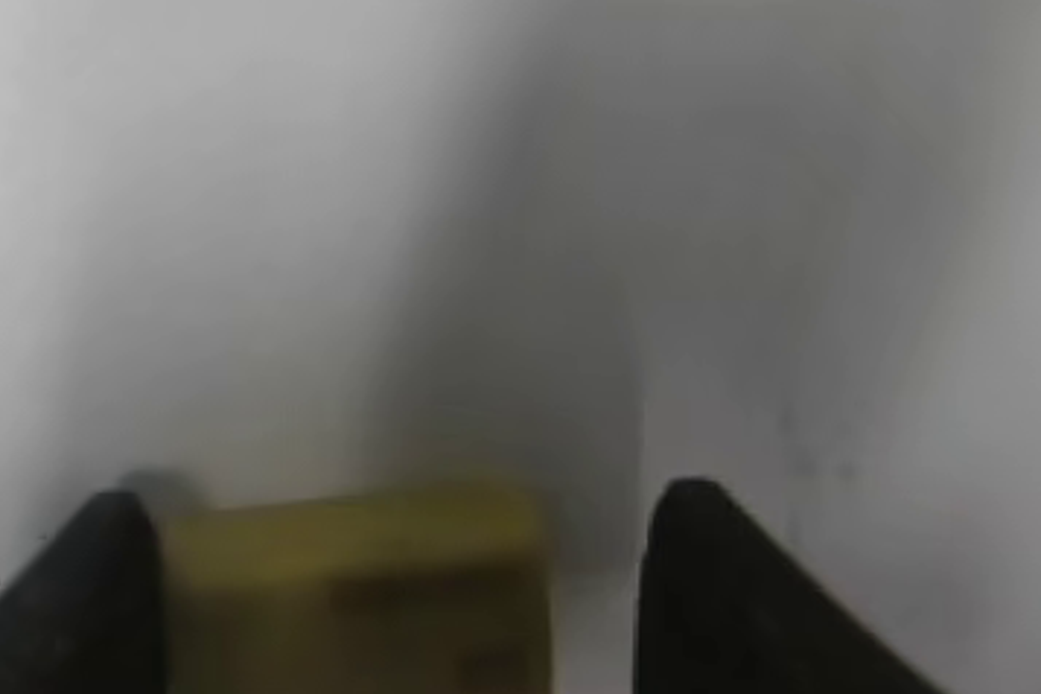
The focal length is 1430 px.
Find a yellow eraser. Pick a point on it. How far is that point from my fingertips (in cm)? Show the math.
Where the fingertips would meet: pixel (411, 599), depth ≈ 12.1 cm
Yellow eraser: pixel (351, 637), depth ≈ 11.2 cm
Ahead = object depth - fingertip depth = 11.2 - 12.1 = -0.9 cm
Right of the fingertips ≈ -0.5 cm
Down from the fingertips ≈ 0.1 cm
Distance = sqrt(ahead^2 + right^2 + down^2) = sqrt((-0.9)^2 + (-0.5)^2 + 0.1^2) = 1.0 cm
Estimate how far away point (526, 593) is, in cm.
11.3
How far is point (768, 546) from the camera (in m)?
0.106
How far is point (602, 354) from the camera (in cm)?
12.2
